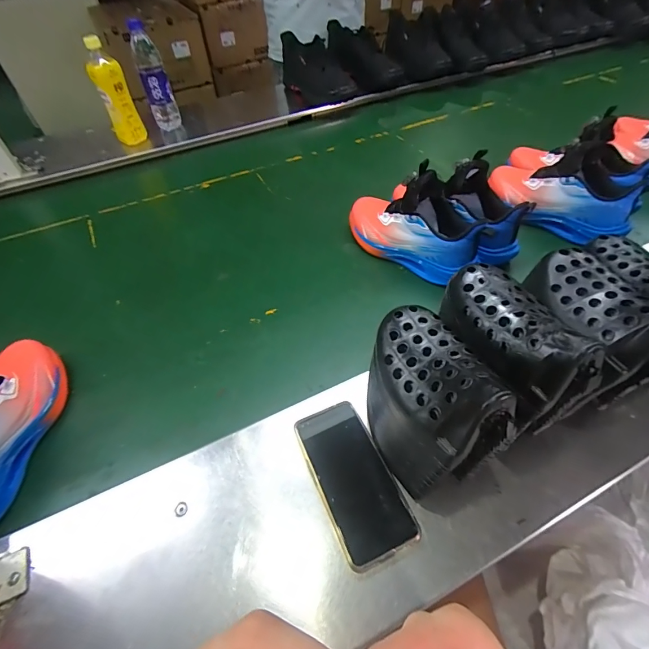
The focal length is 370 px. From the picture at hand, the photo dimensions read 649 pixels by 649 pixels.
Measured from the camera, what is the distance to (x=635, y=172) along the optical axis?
0.654m

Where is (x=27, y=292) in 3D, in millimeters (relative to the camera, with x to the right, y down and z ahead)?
(-643, -70, 809)

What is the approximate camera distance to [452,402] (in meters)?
0.290

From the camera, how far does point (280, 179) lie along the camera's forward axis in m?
0.887

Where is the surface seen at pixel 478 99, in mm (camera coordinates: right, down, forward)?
(483, -703, 1169)

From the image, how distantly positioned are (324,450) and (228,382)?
7.52 inches

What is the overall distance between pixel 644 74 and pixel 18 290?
75.89 inches

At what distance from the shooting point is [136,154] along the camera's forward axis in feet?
3.365

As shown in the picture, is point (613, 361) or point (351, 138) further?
point (351, 138)

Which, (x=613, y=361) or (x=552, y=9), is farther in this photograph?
(x=552, y=9)

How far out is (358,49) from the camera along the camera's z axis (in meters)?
1.173

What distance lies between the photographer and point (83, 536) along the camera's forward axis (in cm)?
38.1

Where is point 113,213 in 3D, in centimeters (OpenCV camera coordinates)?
(-46.5, -24.4, 82.3)

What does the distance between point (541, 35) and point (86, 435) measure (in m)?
1.776

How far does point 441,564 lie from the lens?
351 mm

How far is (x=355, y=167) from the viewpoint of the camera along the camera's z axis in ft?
2.962

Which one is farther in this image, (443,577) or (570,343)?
(443,577)

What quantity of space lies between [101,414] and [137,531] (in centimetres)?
17.7

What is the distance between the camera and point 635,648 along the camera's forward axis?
0.366 m

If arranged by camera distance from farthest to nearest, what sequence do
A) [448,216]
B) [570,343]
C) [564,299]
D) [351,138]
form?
[351,138], [448,216], [564,299], [570,343]

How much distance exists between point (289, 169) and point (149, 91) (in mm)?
450

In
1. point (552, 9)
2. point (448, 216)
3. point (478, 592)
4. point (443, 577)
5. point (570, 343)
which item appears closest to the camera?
point (570, 343)

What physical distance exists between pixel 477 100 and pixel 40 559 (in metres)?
1.437
